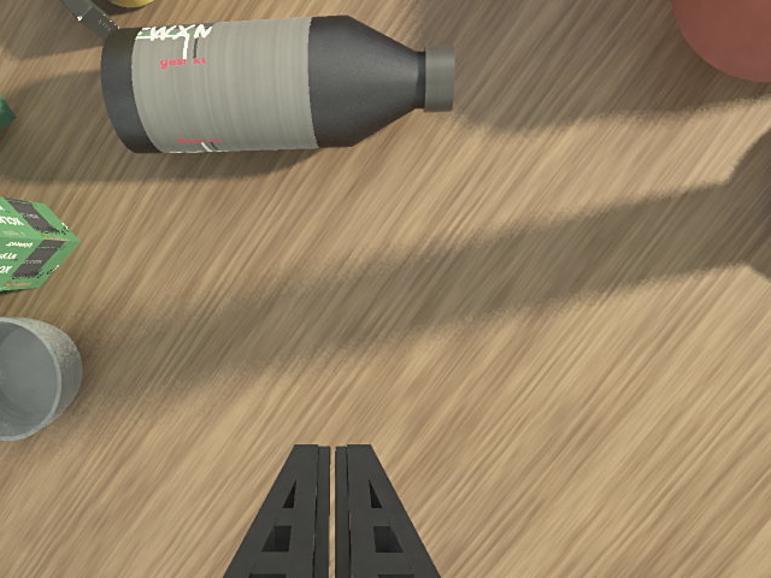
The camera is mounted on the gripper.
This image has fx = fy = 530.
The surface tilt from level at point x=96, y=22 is 90 deg.
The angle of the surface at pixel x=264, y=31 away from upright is 56 deg.
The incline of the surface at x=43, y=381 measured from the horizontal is 0 deg.
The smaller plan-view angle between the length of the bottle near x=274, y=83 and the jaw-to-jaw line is 1 deg.
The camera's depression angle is 87 deg.
